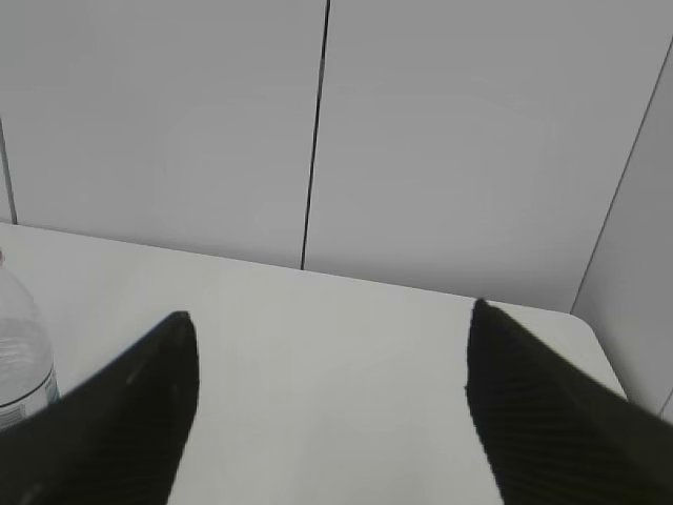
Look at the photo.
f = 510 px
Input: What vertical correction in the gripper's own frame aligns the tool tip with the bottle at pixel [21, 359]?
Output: 0.130 m down
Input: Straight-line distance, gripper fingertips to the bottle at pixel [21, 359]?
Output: 0.284 m
